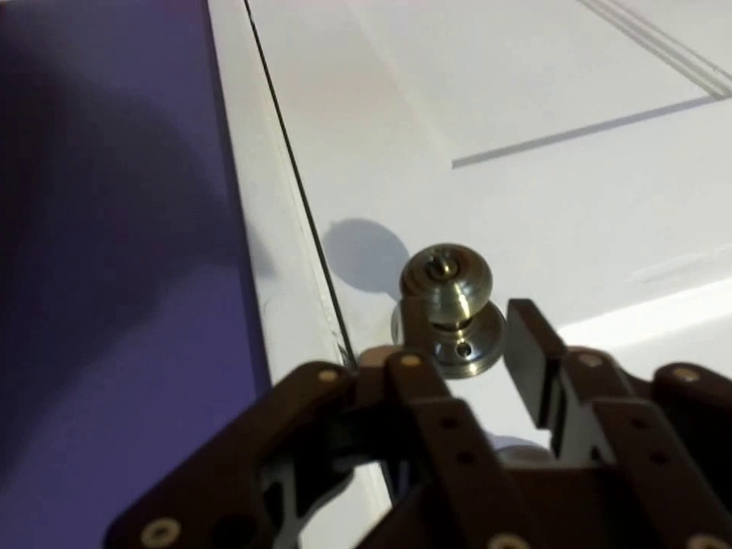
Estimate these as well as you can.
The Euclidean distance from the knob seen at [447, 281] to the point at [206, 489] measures 0.230 m.
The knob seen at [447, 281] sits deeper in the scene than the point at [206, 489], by 0.218 m.
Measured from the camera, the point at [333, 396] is 0.114 m away.
